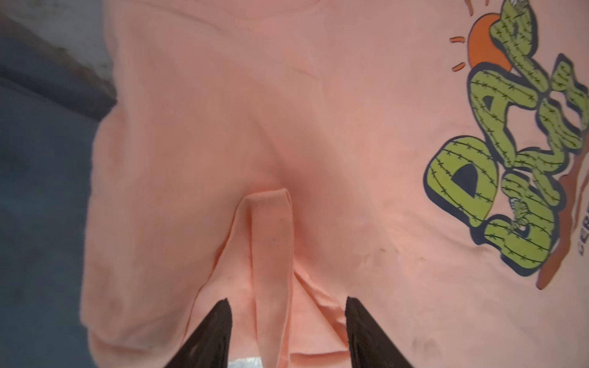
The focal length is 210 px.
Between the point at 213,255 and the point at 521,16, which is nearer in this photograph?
the point at 213,255

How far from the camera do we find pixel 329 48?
14.8 cm

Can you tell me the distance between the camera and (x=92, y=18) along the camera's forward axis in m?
0.12

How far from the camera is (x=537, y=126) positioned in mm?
199

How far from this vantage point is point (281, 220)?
0.13 m

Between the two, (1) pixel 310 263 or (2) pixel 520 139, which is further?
(2) pixel 520 139

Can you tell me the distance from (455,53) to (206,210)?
0.722ft

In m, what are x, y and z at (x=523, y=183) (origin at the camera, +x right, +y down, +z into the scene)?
(0.206, 0.000, 0.194)

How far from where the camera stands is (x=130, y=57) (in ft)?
0.38

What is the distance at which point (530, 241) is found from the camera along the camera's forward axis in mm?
194

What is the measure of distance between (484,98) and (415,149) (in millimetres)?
81

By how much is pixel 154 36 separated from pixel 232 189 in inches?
3.66

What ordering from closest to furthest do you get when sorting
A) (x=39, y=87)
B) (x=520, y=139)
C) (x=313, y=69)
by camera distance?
(x=39, y=87) < (x=313, y=69) < (x=520, y=139)

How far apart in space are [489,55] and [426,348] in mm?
231

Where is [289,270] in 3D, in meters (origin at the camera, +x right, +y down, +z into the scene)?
(-0.003, 0.052, 0.132)

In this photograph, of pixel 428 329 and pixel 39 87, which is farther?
pixel 428 329

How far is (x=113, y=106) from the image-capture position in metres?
0.11

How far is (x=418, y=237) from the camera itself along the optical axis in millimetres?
164

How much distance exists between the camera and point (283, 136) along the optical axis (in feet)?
0.46

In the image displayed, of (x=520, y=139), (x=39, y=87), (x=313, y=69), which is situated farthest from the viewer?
(x=520, y=139)

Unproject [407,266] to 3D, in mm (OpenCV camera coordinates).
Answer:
(87, 60, 161)

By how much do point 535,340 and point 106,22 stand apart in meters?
0.40

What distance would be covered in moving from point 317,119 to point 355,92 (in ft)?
0.11
